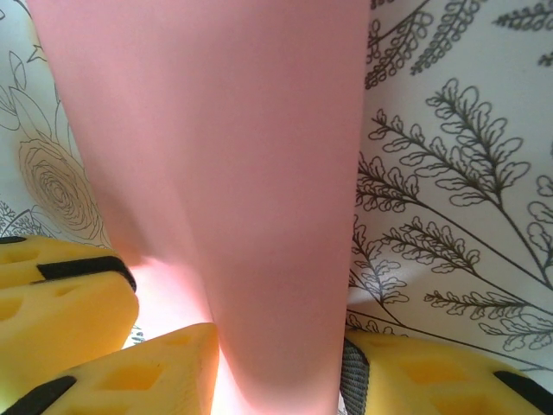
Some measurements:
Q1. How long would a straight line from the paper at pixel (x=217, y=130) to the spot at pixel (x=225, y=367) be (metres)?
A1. 0.073 m.

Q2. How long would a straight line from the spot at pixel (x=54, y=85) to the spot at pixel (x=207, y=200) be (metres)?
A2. 0.057 m.

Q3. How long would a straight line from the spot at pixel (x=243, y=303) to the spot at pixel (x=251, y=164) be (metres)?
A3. 0.036 m.

